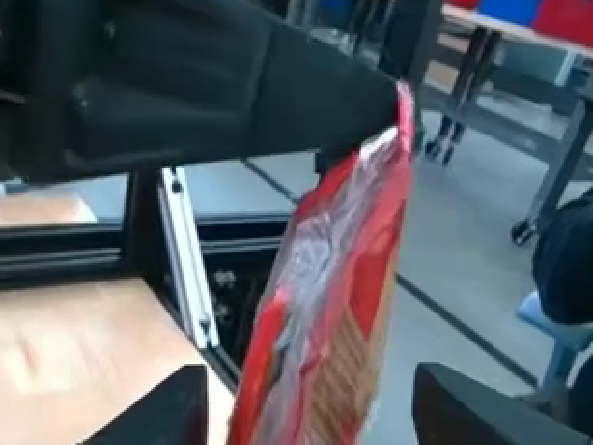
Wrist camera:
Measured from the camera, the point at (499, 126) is 158.3 inches away.
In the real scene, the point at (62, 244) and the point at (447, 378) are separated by 19.3 inches, point to point.
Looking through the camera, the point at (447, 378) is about 3.8 inches away.
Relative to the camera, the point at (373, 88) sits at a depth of 5.4 inches.
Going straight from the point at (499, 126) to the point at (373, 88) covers 161.8 inches.
